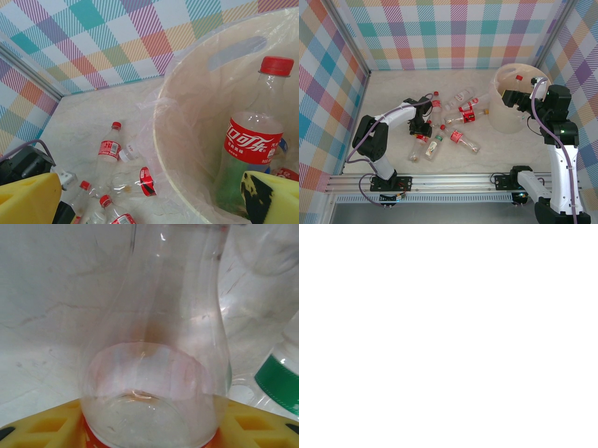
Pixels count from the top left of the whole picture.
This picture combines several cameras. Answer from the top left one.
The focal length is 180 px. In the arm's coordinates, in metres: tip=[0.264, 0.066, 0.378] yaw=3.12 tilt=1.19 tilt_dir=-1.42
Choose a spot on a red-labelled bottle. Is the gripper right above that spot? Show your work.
Red-labelled bottle: pixel (254, 140)
Going straight down, the gripper lands at: (186, 212)
Error right in the image ≈ 0.079 m
Error up in the image ≈ 0.085 m
Image right, in the arm's axes = (cos(yaw), sin(yaw)) = (cos(3.12), sin(3.12)) = (-1.000, 0.022)
Image up, in the arm's axes = (-sin(yaw), cos(yaw)) = (-0.022, -1.000)
Move = error right × image right + error up × image up = 0.079 × (-1.000, 0.022) + 0.085 × (-0.022, -1.000) = (-0.081, -0.083) m
New position = tip + move = (0.264, 0.066) + (-0.081, -0.083) = (0.183, -0.017) m
Length of the move = √((-0.081)² + (-0.083)²) = 0.116 m
Lined up (within 0.02 m)? 0.116 ≥ 0.02, so no
